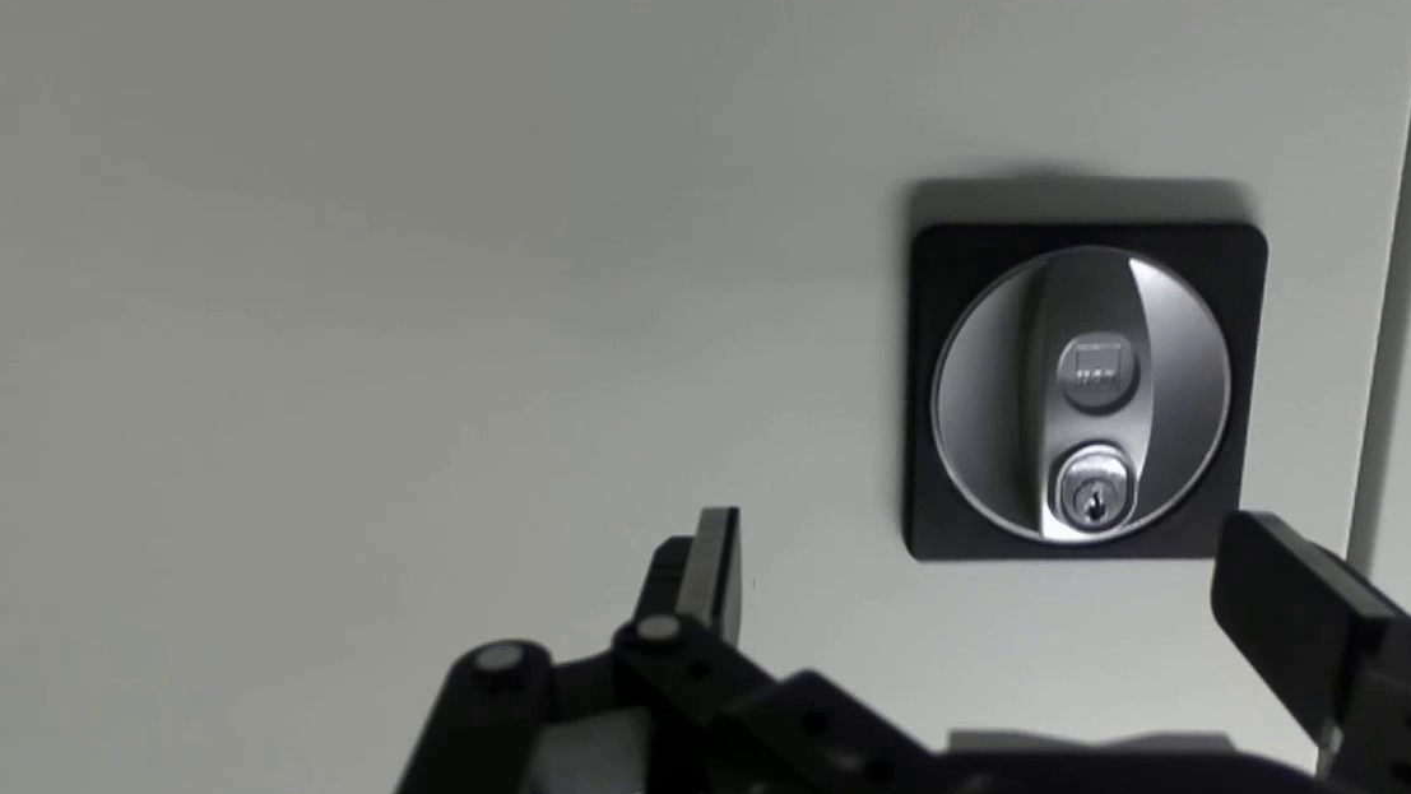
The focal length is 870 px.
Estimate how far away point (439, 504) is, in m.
0.224
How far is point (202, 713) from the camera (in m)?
0.235
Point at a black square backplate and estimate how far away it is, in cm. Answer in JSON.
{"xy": [941, 525], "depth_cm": 22.4}
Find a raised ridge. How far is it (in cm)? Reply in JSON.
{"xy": [1096, 426], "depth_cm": 20.8}
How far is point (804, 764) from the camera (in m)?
0.084
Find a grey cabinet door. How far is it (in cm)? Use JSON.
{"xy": [509, 354], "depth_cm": 21.6}
